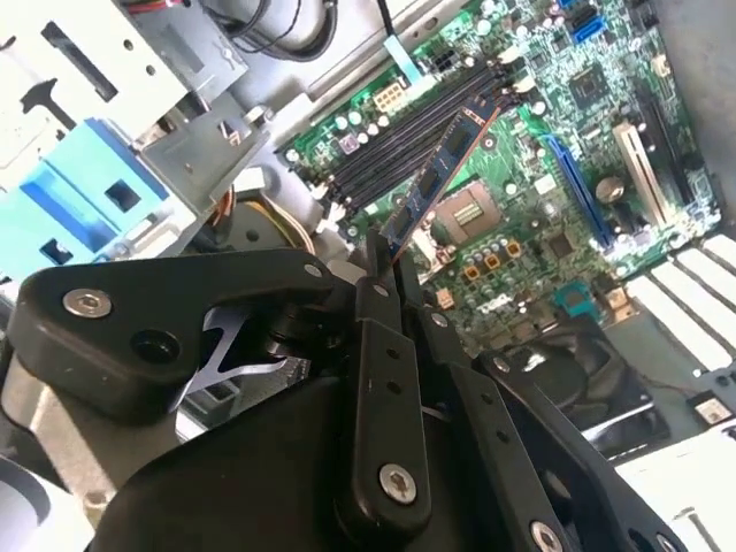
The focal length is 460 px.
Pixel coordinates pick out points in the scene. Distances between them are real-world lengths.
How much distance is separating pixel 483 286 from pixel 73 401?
34.2 centimetres

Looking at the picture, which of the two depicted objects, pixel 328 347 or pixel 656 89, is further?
pixel 656 89

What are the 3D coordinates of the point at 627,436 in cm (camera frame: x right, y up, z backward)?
(15.1, -9.4, -26.2)

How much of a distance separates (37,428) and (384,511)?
54mm

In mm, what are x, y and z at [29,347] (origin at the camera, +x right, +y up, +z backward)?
(-49, -10, -65)

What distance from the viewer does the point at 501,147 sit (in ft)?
1.055

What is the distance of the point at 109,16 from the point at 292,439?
0.530ft

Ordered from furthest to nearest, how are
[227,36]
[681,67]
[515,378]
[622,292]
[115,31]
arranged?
[622,292] → [681,67] → [227,36] → [115,31] → [515,378]

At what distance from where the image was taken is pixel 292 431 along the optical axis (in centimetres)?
7.2

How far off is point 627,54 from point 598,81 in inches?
0.86

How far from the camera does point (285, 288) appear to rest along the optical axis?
0.327 feet

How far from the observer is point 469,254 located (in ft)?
1.189

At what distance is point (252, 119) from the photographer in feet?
0.999

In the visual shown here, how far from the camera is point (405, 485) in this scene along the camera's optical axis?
0.063m

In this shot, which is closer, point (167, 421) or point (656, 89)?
point (167, 421)

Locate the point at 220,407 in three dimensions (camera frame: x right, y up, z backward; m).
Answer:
(-0.087, -0.078, -0.268)

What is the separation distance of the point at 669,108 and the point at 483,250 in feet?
0.516

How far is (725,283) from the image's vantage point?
31.7 centimetres

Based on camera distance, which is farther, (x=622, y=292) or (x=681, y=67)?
(x=622, y=292)

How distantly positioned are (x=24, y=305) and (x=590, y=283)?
1.278ft

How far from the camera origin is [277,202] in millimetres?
352

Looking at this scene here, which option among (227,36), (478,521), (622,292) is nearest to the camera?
(478,521)

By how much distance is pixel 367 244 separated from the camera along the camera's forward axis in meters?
0.150
